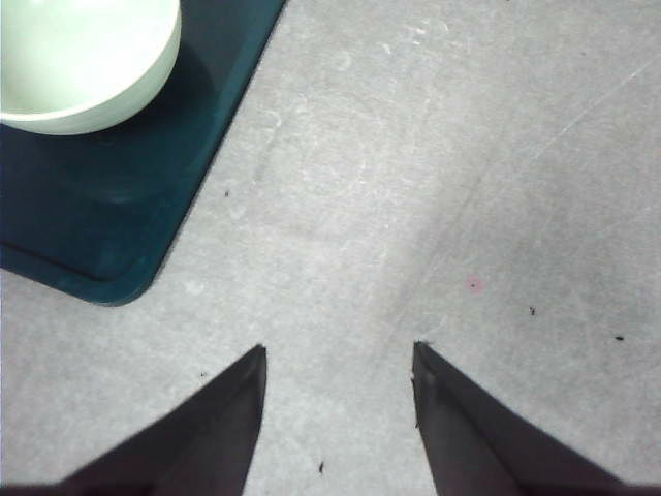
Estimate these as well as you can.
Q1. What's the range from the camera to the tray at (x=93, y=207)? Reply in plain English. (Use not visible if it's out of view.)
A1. About 27.5 cm from the camera.

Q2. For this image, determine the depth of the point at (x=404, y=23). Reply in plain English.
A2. That's 32.0 cm.

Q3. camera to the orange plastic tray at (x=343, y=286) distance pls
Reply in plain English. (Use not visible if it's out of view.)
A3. not visible

